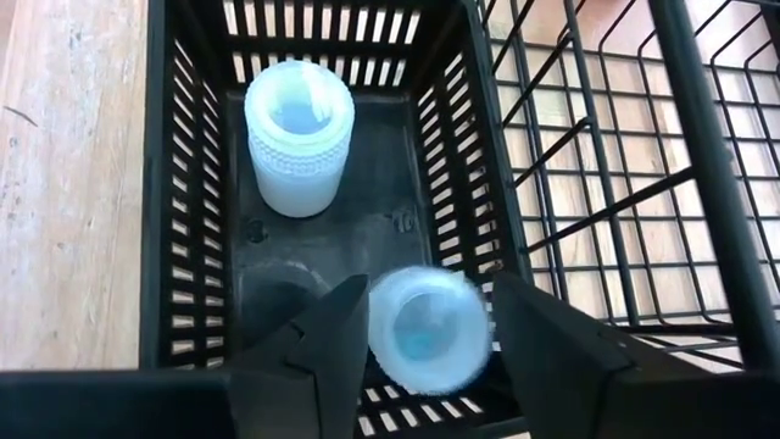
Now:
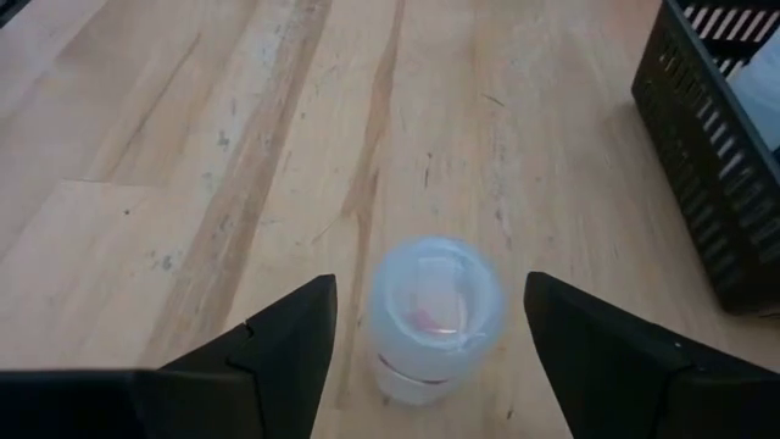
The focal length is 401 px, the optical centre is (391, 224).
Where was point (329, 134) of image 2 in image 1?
out of view
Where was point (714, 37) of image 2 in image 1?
[288, 35]
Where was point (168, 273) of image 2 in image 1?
out of view
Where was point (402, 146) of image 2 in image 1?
out of view
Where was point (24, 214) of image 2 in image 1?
out of view
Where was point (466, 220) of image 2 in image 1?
out of view
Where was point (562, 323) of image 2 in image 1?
on the gripper
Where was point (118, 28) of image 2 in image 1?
out of view
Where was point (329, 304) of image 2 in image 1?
on the gripper
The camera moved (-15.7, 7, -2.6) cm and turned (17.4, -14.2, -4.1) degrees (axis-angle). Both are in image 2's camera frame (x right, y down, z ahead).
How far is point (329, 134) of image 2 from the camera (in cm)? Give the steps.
Same point in image 1: out of view, so can't triangulate
Depth by eye: about 19.8 cm
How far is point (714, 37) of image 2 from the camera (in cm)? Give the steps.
Same point in image 1: (288, 35)
Lens distortion: small
Without the rotation = (288, 35) rotated by (-17.4, 14.2, 4.1) degrees = (403, 170)
Parallax in x = 403 - 714 = -311 px
Pixels from centre = 403 - 391 = 12 px
Depth = (focal length * move right - pixels from centre * move ahead) / parallax = (401 * (-15.7) - 12 * (-2.6)) / (-311) = (-6295.7 - (-31.2)) / (-311) = -6264.5 / (-311) = 20.1 cm
